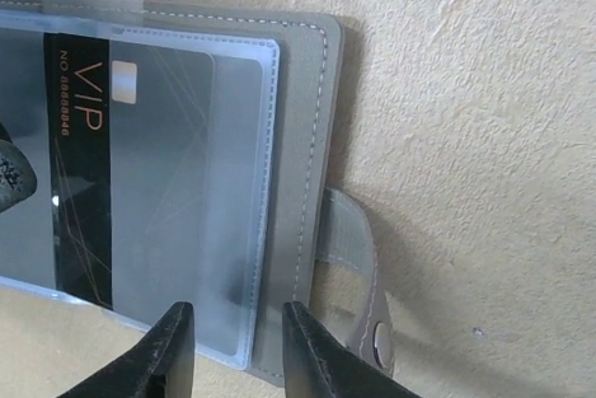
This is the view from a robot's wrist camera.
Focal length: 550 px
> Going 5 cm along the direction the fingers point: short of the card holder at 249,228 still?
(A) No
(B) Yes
A
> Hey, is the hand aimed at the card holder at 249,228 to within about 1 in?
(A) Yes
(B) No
A
